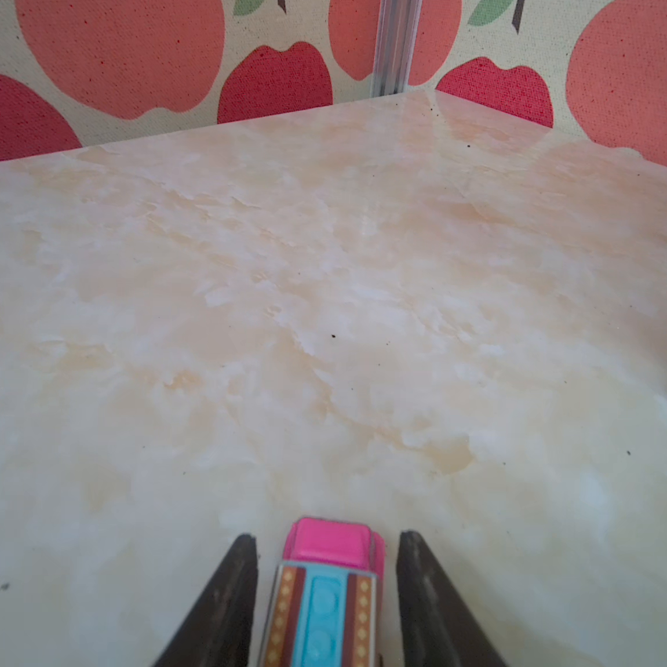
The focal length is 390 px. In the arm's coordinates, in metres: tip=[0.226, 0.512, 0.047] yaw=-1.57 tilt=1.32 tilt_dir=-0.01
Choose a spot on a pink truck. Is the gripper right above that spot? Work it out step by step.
Pink truck: at (327, 601)
Spot straight below the gripper: (321, 554)
Gap right in the picture ≈ 0.001 m
Gap up in the picture ≈ -0.011 m
Picture right, in the arm's axes = (cos(yaw), sin(yaw)) = (cos(-1.57), sin(-1.57)) = (0.001, -1.000)
Picture up, in the arm's axes = (-sin(yaw), cos(yaw)) = (1.000, 0.001)
Move = gap right × picture right + gap up × picture up = 0.001 × (0.001, -1.000) + (-0.011) × (1.000, 0.001) = (-0.011, -0.001) m
Goal = tip + move = (0.226, 0.512) + (-0.011, -0.001) = (0.215, 0.511) m
Length of the move = √((-0.011)² + (-0.001)²) = 0.011 m
Lined up (within 0.02 m)? 0.011 < 0.02, so yes
